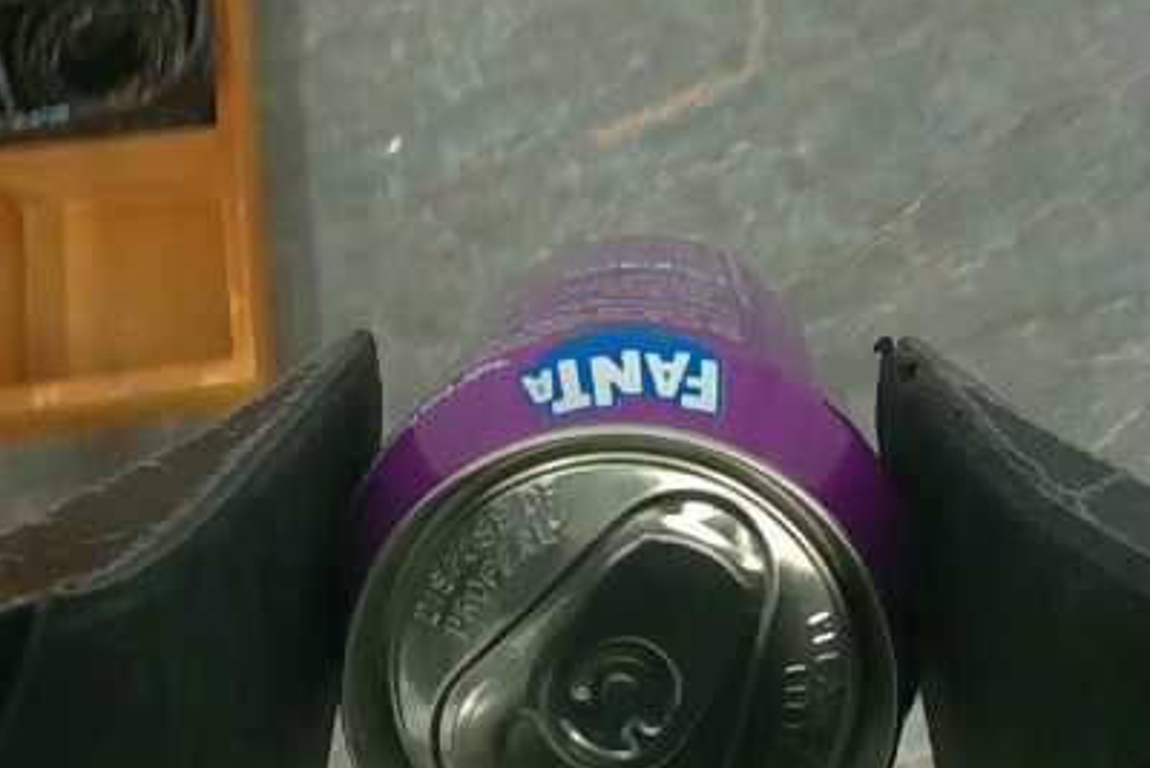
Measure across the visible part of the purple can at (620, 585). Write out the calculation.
Physical span ≈ 5.3 cm
Endpoints: (360, 585), (909, 585)
Span in the image = 909 - 360 = 549 px
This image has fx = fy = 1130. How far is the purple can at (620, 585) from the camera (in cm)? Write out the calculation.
Depth = focal length × physical span / span in the image = 1130 × 5.3 / 549 = 10.9 cm
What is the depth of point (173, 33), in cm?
40.4
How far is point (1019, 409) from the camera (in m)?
0.450
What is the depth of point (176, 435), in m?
0.402
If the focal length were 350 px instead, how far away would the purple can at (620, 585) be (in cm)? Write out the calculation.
Depth = focal length × physical span / span in the image = 350 × 5.3 / 549 = 3.4 cm
